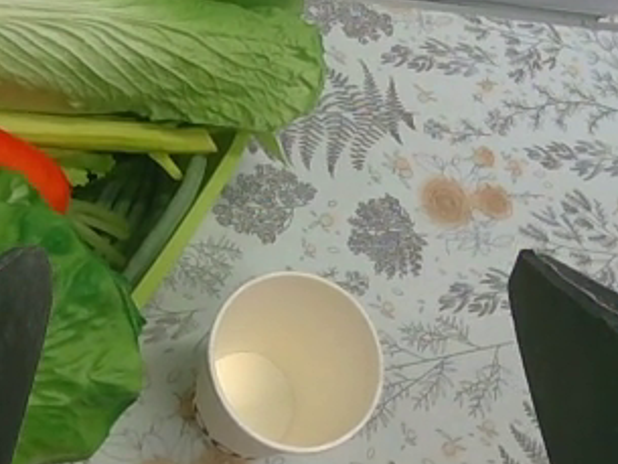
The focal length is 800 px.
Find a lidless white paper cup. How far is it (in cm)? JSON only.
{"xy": [288, 379], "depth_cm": 48.1}
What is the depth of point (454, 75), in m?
0.648
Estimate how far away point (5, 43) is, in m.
0.375
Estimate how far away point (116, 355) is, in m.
0.319
